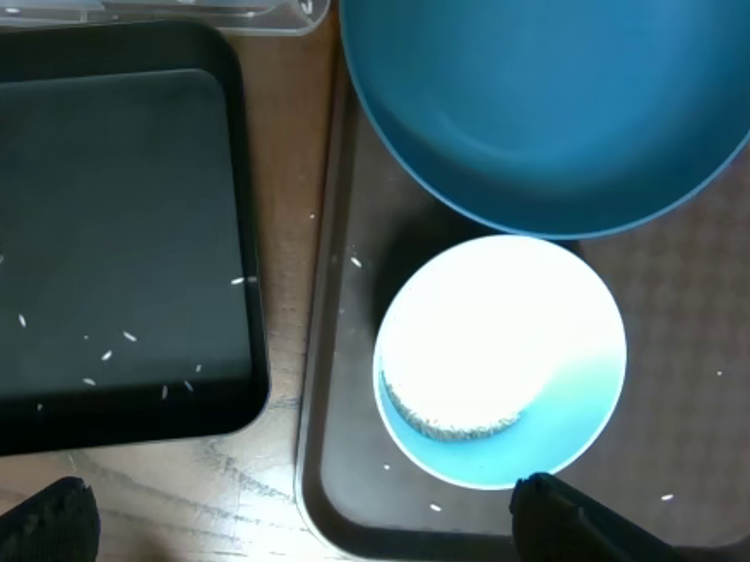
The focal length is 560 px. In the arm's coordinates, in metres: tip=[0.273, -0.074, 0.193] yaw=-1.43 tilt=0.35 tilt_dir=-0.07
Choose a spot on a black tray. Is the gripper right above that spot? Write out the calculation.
Black tray: pixel (0, 173)
Spot straight below the gripper: (269, 332)
Gap right in the picture ≈ -0.135 m
Gap up in the picture ≈ 0.080 m
Picture right, in the arm's axes = (cos(yaw), sin(yaw)) = (cos(-1.43), sin(-1.43)) = (0.140, -0.990)
Picture up, in the arm's axes = (-sin(yaw), cos(yaw)) = (0.990, 0.140)
Move = gap right × picture right + gap up × picture up = -0.135 × (0.140, -0.990) + 0.080 × (0.990, 0.140) = (0.060, 0.145) m
Target = tip + move = (0.273, -0.074) + (0.060, 0.145) = (0.333, 0.071) m
Length of the move = √(0.060² + 0.145²) = 0.157 m
Lined up (within 0.02 m)? 0.157 ≥ 0.02, so no
